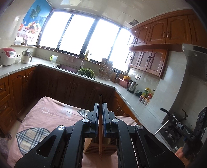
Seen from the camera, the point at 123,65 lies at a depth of 2.055 meters.
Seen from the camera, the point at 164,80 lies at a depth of 0.764 meters.
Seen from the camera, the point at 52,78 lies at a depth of 1.182 meters.
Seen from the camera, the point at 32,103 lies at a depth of 1.061 meters.
